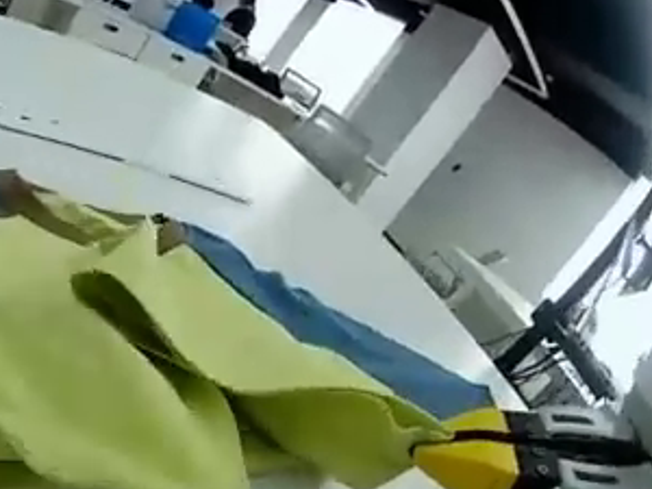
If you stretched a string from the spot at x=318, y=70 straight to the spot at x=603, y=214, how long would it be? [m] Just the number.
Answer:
3.79
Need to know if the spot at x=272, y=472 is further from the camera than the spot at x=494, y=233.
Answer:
No
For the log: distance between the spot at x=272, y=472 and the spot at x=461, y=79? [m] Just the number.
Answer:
4.53
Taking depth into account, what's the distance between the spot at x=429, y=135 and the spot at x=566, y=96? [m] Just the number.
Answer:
1.76
